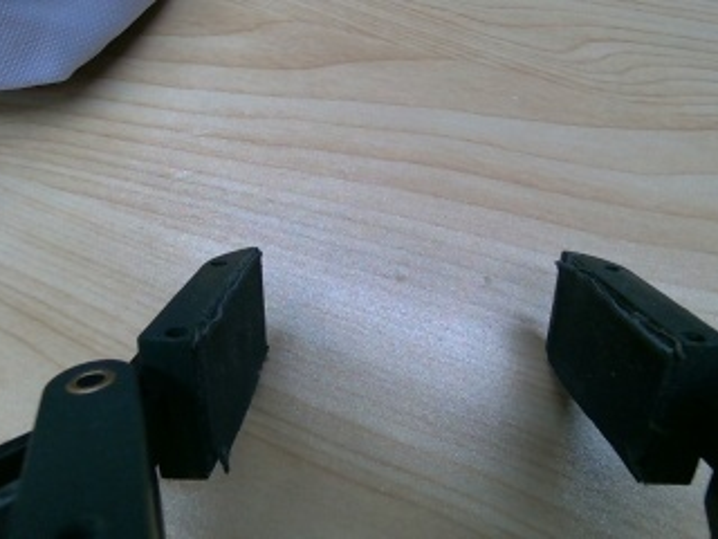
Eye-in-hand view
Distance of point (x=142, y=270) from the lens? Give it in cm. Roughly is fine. 12 centimeters
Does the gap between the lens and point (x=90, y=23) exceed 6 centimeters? yep
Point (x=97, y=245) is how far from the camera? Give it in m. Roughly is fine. 0.12 meters
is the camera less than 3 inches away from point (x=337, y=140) nope
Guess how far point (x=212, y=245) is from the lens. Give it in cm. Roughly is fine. 12 centimeters
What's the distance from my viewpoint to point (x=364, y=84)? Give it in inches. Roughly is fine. 6 inches
